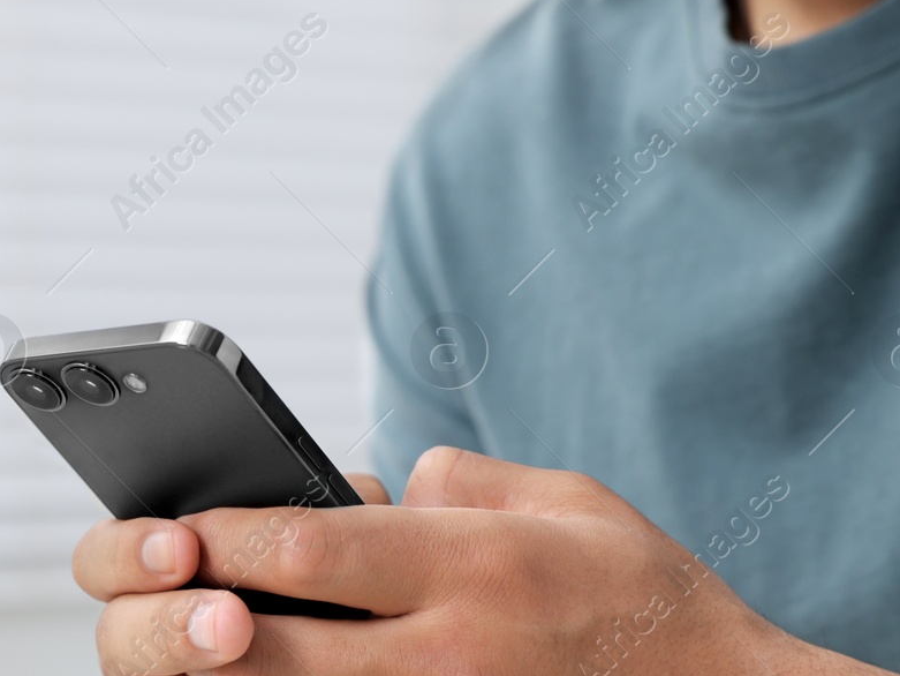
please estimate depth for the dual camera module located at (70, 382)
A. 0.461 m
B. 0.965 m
A
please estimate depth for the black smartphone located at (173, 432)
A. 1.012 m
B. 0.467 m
B
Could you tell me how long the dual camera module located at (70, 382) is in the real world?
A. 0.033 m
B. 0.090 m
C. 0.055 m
A
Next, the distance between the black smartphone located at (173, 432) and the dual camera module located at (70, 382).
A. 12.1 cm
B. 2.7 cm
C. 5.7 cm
B
